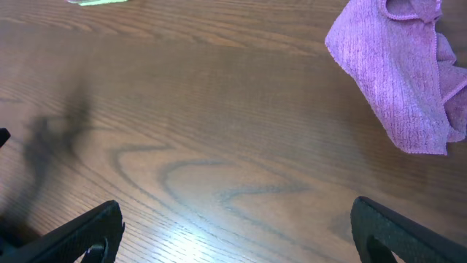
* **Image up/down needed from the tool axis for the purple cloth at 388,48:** Up.
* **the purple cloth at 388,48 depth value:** 25 cm.
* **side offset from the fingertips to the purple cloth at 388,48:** Right: 16 cm.
